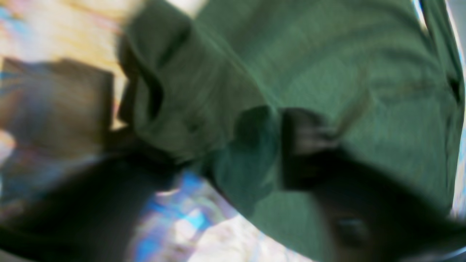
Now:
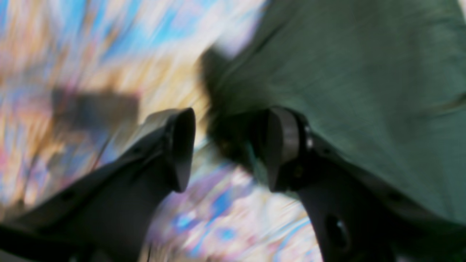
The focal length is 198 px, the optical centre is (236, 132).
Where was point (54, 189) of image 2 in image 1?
out of view
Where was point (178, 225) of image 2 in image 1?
out of view
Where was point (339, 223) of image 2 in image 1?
on the gripper
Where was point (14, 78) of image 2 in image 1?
out of view
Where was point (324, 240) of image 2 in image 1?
on the gripper
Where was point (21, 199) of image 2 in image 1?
out of view
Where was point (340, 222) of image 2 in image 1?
on the gripper
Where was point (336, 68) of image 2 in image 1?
out of view
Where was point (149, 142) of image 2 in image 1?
on the gripper
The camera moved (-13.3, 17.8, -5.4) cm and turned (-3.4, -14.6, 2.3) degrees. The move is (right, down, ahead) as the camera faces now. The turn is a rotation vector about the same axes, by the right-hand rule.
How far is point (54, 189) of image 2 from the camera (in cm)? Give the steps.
Match in image 1: out of view, so can't triangulate
Depth by eye ≈ 13.1 cm
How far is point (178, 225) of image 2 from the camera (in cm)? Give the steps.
Match in image 1: out of view, so can't triangulate
Depth by eye ≈ 16.1 cm
